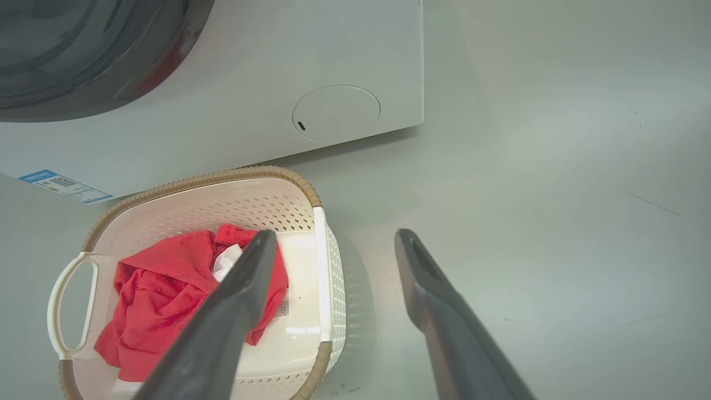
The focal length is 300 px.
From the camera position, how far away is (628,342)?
29.7 cm

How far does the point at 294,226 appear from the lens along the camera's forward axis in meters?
0.397

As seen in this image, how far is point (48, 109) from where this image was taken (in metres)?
0.286

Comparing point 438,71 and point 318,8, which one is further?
point 438,71

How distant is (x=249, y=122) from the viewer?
385mm

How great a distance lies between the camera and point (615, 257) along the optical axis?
0.334m

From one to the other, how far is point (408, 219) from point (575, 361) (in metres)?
0.239

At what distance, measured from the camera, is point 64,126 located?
35.0 centimetres

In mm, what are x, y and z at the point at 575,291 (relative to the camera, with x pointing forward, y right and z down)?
(329, 243, 101)

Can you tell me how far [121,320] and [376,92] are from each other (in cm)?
38.7

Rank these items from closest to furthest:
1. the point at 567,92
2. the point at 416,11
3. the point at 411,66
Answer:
the point at 416,11, the point at 411,66, the point at 567,92

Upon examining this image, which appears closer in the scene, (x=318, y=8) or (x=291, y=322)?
(x=318, y=8)

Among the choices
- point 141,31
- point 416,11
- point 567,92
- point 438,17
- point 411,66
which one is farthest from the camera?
point 438,17

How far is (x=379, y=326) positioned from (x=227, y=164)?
1.046ft

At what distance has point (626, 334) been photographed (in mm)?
301

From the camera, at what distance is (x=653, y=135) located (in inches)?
14.94

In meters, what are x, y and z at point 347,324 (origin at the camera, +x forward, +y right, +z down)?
(0.369, -0.010, 0.156)

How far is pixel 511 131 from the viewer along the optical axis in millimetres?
427

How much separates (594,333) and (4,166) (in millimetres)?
773

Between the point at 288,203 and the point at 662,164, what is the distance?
1.457 ft

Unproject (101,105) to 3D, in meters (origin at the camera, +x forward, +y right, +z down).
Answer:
(0.292, -0.248, -0.092)

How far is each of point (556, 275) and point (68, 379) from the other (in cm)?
52.3
